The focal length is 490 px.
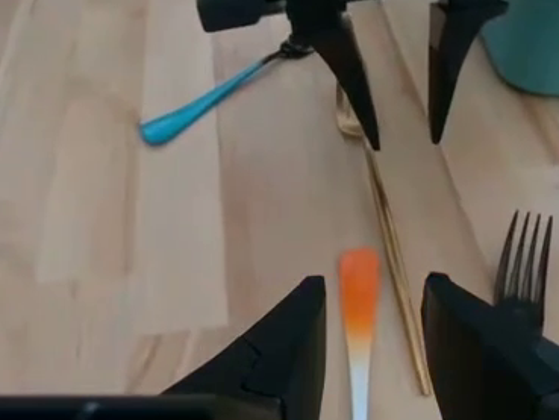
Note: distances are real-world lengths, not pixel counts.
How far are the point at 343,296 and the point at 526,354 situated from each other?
0.18 metres

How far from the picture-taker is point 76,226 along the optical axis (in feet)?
0.89

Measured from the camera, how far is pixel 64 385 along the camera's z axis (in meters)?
0.22

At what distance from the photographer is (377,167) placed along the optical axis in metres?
0.30

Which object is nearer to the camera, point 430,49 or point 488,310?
point 488,310

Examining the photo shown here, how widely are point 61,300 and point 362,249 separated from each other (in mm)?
151

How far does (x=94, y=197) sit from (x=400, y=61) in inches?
8.98

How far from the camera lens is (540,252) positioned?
0.26 metres

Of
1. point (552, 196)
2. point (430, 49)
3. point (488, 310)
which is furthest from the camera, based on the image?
point (552, 196)

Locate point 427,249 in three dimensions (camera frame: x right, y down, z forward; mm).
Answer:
(82, 22, 263)

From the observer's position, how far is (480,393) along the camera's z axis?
73mm

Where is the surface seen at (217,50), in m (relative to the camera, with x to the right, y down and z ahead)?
(-0.043, -0.114, 0.358)

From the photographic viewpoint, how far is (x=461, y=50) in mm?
231

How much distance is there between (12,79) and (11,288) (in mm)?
157

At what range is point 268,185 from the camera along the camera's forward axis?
0.29 meters

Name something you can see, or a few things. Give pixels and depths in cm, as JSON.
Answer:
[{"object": "black fork", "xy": [524, 258], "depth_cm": 26.0}]

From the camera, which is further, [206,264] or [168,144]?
[168,144]

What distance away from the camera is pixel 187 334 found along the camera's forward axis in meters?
0.24
